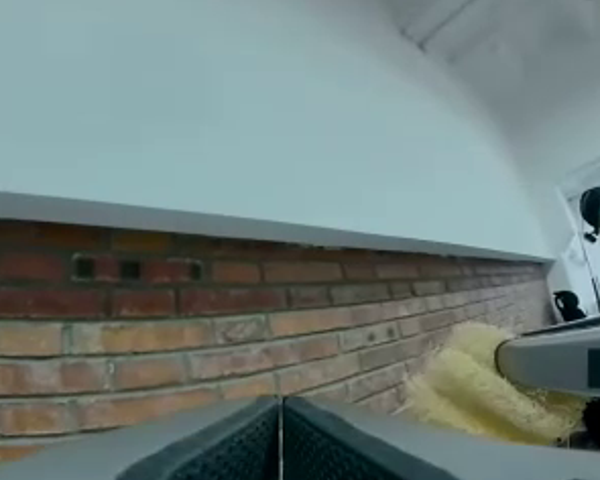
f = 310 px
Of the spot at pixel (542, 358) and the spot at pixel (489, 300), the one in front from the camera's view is the spot at pixel (542, 358).
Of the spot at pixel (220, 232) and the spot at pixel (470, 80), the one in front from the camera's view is the spot at pixel (220, 232).
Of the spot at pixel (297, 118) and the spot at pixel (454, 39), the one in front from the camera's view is the spot at pixel (297, 118).
